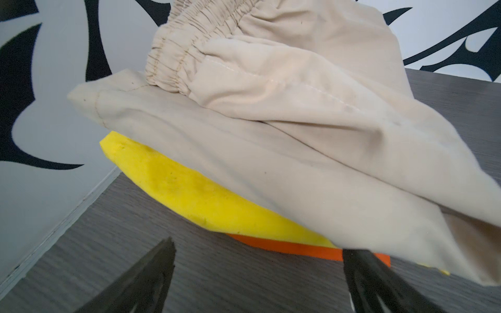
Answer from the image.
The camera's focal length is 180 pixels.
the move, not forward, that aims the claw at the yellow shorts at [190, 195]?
0.048 m to the left / 0.001 m up

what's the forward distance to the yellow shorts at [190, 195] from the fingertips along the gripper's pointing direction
0.042 m

